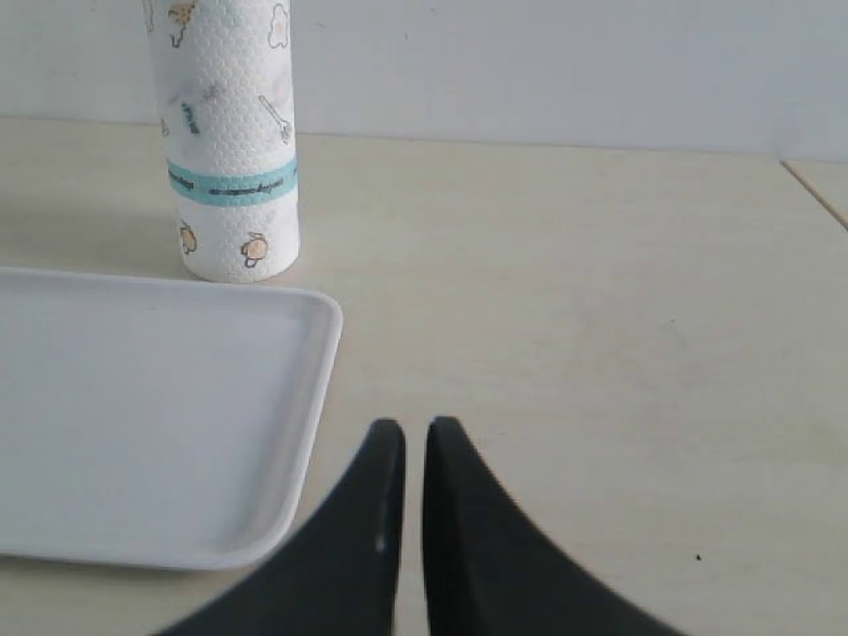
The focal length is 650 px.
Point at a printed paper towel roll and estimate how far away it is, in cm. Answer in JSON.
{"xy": [219, 52], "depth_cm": 36.3}
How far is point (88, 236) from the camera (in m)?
0.491
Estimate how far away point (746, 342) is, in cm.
41.9
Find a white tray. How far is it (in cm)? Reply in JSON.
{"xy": [160, 400], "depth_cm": 35.5}
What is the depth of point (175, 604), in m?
0.265
